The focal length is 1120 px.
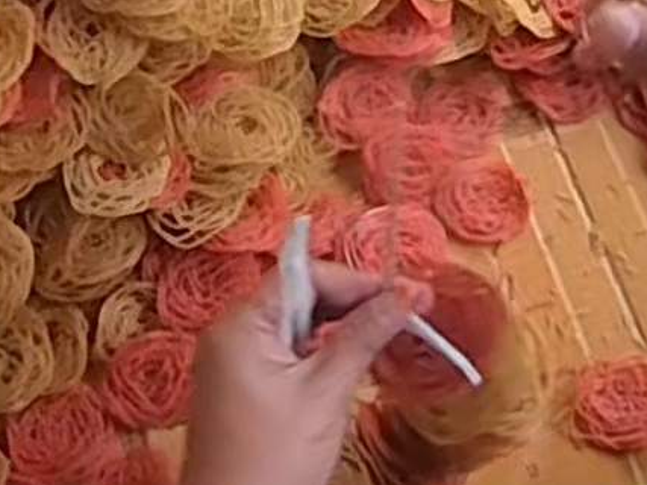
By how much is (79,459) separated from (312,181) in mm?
214

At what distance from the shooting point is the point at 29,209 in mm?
636

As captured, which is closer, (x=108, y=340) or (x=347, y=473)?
(x=347, y=473)

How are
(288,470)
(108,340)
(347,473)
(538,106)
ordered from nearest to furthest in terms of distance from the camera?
(288,470) < (347,473) < (108,340) < (538,106)

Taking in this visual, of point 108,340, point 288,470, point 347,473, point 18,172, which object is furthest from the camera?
point 108,340

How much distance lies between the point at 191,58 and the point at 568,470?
0.31 meters

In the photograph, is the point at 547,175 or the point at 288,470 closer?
the point at 288,470

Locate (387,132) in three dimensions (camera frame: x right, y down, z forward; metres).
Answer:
(0.039, -0.068, 0.688)

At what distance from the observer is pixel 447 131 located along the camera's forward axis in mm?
700

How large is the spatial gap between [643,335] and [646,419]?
0.05m

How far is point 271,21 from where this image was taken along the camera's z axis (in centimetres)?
62.6

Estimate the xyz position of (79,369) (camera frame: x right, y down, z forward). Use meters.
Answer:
(-0.142, 0.074, 0.644)

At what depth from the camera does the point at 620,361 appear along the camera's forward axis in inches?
25.38

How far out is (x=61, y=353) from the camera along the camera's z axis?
643mm

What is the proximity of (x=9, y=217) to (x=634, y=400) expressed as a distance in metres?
0.37

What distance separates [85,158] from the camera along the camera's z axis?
63.3 cm

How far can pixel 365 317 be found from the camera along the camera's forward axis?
1.406 feet

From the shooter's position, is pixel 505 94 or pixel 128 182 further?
pixel 505 94

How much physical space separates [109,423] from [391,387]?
22.6cm

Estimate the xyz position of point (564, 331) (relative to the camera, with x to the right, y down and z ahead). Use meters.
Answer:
(0.141, 0.052, 0.657)

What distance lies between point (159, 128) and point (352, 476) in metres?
0.23

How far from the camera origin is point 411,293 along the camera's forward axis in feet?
1.43

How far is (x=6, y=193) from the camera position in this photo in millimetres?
597
